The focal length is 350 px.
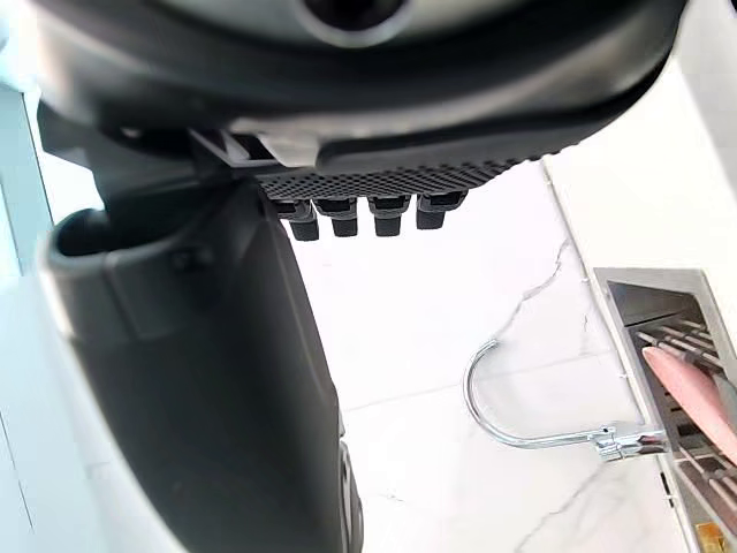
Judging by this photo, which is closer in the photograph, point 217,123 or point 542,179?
point 217,123

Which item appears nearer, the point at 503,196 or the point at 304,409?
the point at 304,409

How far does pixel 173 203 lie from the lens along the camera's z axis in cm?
5.0

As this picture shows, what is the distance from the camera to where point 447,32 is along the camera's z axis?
4.1 centimetres

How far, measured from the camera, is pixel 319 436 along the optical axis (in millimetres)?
67

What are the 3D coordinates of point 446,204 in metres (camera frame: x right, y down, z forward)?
(0.025, -0.027, 0.121)

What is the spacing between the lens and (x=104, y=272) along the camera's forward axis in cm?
4.1

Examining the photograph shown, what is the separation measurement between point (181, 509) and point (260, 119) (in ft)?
0.198

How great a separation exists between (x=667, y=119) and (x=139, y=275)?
1.247 feet

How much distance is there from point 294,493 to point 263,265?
0.132 ft

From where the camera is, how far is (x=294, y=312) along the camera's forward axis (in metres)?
0.064

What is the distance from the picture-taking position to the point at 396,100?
0.048 metres

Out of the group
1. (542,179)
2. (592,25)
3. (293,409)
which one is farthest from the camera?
(542,179)

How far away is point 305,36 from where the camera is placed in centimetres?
4.2

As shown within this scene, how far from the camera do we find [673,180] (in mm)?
299

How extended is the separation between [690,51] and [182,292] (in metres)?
0.334

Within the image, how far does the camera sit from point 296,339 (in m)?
0.064

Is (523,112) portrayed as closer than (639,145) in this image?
Yes

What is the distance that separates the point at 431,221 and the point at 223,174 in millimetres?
99

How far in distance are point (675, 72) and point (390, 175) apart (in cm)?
30.5

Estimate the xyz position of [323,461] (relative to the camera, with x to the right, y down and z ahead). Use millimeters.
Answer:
(-10, 35, 67)

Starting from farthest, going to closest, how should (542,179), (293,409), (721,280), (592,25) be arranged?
1. (542,179)
2. (721,280)
3. (293,409)
4. (592,25)

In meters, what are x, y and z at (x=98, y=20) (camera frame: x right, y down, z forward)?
(-0.031, -0.029, 0.038)
